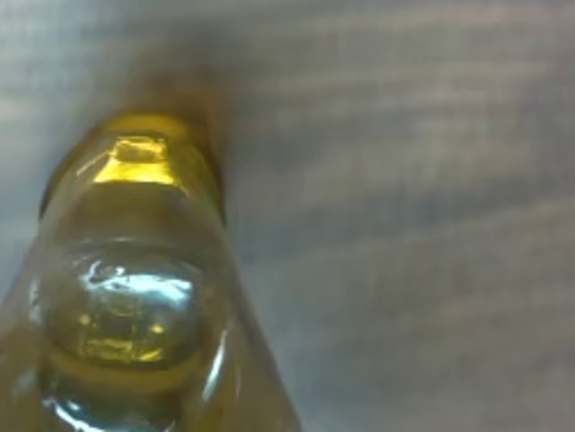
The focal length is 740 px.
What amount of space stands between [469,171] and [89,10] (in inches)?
4.03

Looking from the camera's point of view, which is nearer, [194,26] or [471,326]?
[194,26]

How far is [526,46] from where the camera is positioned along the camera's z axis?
0.191 m

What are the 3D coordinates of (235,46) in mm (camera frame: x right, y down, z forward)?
(-13, -41, 180)

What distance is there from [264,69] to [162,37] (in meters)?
0.026

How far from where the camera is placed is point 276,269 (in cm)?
19.8

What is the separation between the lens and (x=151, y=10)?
0.572 ft

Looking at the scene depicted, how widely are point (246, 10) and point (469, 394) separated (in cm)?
12.0

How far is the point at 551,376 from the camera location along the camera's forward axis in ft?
0.715

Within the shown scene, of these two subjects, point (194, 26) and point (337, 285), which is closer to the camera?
point (194, 26)

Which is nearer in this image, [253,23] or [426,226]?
[253,23]

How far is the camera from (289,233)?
0.643 ft

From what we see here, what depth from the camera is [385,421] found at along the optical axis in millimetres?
216

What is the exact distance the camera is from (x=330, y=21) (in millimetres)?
182

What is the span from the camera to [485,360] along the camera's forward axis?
21.4 cm

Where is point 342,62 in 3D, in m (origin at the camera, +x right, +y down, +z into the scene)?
(0.012, -0.037, 0.185)

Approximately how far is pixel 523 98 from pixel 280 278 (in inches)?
2.90

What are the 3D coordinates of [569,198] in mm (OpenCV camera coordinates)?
(68, -4, 203)

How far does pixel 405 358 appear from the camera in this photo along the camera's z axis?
211 mm

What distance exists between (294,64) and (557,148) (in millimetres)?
69
